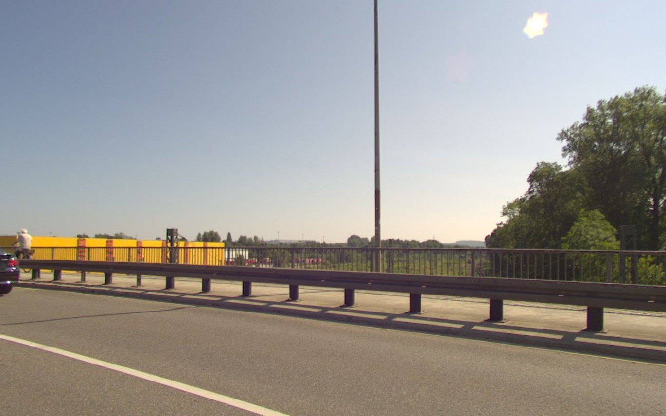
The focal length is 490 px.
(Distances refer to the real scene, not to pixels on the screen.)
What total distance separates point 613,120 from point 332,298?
3400 inches

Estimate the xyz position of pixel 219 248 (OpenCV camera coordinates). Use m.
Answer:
(-3.49, 1.21, 14.69)

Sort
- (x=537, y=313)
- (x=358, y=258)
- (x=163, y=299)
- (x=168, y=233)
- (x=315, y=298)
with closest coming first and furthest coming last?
(x=537, y=313) < (x=315, y=298) < (x=163, y=299) < (x=358, y=258) < (x=168, y=233)

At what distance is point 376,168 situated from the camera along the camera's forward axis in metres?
12.2

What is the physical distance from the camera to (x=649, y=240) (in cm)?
7729

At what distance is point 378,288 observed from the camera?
812 centimetres

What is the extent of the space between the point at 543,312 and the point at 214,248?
9822 millimetres

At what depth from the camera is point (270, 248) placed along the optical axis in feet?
44.4

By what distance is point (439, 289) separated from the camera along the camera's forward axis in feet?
24.8

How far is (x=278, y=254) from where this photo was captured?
1351cm

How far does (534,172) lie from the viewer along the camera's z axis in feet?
267

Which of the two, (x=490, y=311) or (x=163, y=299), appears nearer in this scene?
(x=490, y=311)

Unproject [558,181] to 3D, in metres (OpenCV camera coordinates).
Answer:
(34.57, -3.85, 76.02)

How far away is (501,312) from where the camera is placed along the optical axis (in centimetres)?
789

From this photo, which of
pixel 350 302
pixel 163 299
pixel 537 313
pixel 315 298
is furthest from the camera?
pixel 163 299

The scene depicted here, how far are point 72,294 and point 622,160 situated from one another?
85.7 m

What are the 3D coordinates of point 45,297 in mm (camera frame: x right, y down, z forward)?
(-7347, 2219, 12045)

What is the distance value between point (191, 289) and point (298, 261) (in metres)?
2.90

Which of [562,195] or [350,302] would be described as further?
[562,195]

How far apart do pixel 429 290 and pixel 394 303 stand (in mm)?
1717

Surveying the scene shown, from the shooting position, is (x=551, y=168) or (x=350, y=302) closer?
(x=350, y=302)

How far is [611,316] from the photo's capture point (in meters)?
7.67

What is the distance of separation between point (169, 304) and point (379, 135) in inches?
249
